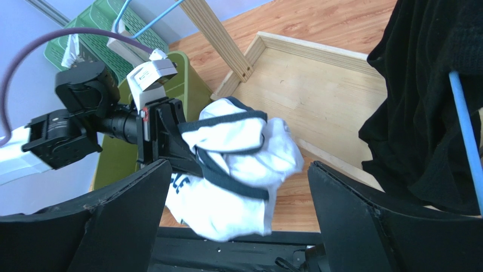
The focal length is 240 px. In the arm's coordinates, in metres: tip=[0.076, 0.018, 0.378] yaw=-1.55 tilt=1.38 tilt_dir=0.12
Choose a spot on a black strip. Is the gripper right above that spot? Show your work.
Black strip: pixel (186, 127)
Where the gripper would land: (332, 226)
Gap right in the image ~ -0.130 m
Gap up in the image ~ 0.106 m
Image right, in the arm's axes = (cos(yaw), sin(yaw)) = (cos(-1.55), sin(-1.55)) = (0.021, -1.000)
Image up, in the arm's axes = (-sin(yaw), cos(yaw)) = (1.000, 0.021)
Move = gap right * image right + gap up * image up = -0.130 * (0.021, -1.000) + 0.106 * (1.000, 0.021) = (0.103, 0.132) m
Goal = tip + move = (0.076, 0.018) + (0.103, 0.132) = (0.179, 0.150) m
Distance to move = sqrt(0.103**2 + 0.132**2) = 0.167 m
Lined up (within 0.02 m)? 0.167 >= 0.02, so no
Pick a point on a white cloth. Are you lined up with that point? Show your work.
White cloth: pixel (225, 215)
Where the gripper would land: (332, 226)
Gap right in the image ~ -0.094 m
Gap up in the image ~ -0.005 m (as if seen from straight overhead; perspective puts the point's pixel above the landing spot)
Image right, in the arm's axes = (cos(yaw), sin(yaw)) = (cos(-1.55), sin(-1.55)) = (0.021, -1.000)
Image up, in the arm's axes = (-sin(yaw), cos(yaw)) = (1.000, 0.021)
Move = gap right * image right + gap up * image up = -0.094 * (0.021, -1.000) + (-0.005) * (1.000, 0.021) = (-0.007, 0.094) m
Goal = tip + move = (0.076, 0.018) + (-0.007, 0.094) = (0.069, 0.112) m
Distance to move = sqrt((-0.007)**2 + 0.094**2) = 0.094 m
Lined up (within 0.02 m)? 0.094 >= 0.02, so no
